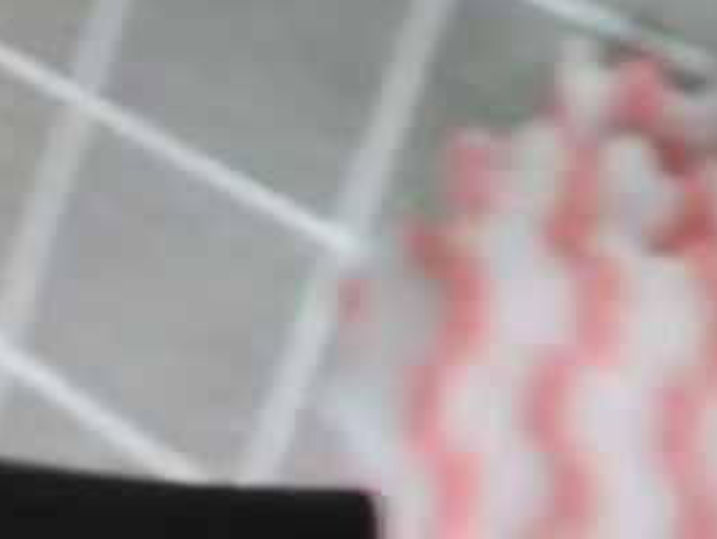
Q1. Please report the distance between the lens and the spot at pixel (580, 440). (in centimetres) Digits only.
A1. 18.2

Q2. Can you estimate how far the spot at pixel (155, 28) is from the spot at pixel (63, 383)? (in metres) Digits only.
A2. 0.051

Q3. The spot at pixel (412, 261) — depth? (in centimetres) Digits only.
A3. 19.6

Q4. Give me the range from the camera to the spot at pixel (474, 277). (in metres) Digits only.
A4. 0.189

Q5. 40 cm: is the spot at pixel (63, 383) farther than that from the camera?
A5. nope

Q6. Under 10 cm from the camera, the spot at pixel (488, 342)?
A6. nope

